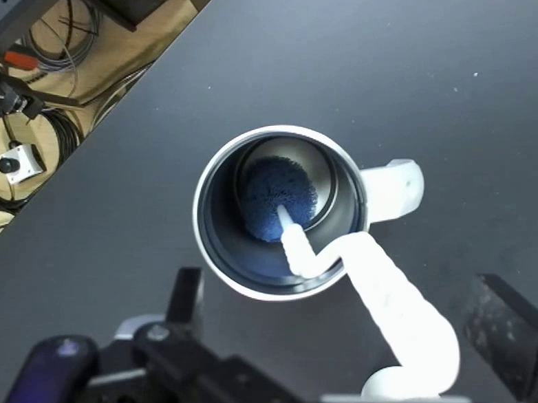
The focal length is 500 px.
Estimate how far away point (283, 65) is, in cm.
45.0
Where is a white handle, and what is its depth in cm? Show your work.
Pixel: (395, 180)
Edges: (390, 162), (399, 216)
Span in pixels = √((399 − 390)² + (216 − 162)²) = 55 px
Physical span ≈ 2.7 cm
Depth = focal length × physical span / span in pixels = 500 × 2.7 / 55 = 24.5 cm
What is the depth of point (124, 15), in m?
1.109
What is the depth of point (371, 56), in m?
0.443
